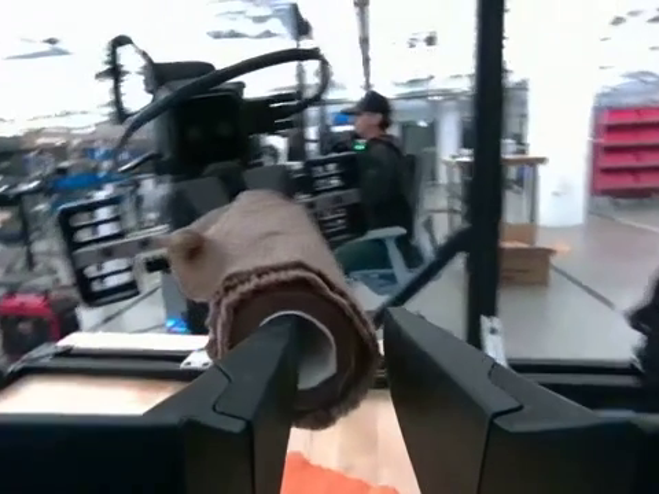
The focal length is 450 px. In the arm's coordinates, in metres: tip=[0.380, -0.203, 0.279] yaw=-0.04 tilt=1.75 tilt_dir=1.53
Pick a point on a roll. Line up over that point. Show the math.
Roll: at (283, 295)
Spot straight below the gripper: (340, 343)
Offset right in the picture ≈ -0.014 m
Offset up in the picture ≈ -0.005 m, ignoring height (the point only appears above the landing spot because of the viewpoint)
Picture right, in the arm's axes = (cos(yaw), sin(yaw)) = (cos(-0.04), sin(-0.04)) = (0.999, -0.040)
Picture up, in the arm's axes = (-sin(yaw), cos(yaw)) = (0.040, 0.999)
Move = offset right × picture right + offset up × picture up = -0.014 × (0.999, -0.040) + (-0.005) × (0.040, 0.999) = (-0.014, -0.004) m
Target = tip + move = (0.380, -0.203) + (-0.014, -0.004) = (0.366, -0.207) m
Length of the move = √((-0.014)² + (-0.004)²) = 0.015 m
Already lined up (within 0.02 m)? 0.015 < 0.02, so yes
